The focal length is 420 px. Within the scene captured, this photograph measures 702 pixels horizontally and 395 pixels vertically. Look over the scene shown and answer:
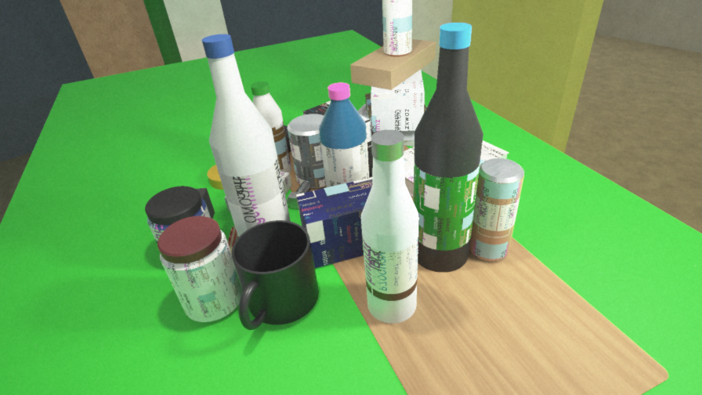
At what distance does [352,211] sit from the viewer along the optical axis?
54.6cm

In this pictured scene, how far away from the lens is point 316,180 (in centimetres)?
72.3

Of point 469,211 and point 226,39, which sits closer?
point 226,39

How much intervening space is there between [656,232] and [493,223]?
0.847 feet

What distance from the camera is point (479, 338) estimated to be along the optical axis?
475 mm

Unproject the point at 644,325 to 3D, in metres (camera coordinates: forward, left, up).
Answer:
(0.474, -0.329, -0.143)

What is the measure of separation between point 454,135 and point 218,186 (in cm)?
46.7

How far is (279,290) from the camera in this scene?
0.478m

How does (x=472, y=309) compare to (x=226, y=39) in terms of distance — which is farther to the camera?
(x=472, y=309)

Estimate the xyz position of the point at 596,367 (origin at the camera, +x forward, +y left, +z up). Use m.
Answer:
(0.437, -0.253, -0.176)

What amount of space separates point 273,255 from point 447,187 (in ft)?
0.806

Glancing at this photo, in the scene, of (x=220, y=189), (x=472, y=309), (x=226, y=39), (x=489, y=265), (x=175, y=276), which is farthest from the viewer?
(x=220, y=189)

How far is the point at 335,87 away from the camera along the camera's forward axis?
1.920ft

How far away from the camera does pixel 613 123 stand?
2278 mm

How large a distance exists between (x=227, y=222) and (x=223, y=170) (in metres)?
0.191

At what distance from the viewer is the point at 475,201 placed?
0.521m

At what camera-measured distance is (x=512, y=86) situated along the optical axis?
1.914 meters

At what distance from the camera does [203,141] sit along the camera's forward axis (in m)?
0.918

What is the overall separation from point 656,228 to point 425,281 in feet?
1.132

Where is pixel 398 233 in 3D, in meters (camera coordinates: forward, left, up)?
(0.419, -0.047, -0.036)

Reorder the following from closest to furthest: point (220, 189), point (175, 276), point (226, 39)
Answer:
point (226, 39)
point (175, 276)
point (220, 189)

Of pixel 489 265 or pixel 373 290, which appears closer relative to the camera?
pixel 373 290

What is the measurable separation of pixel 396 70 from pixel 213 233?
446mm
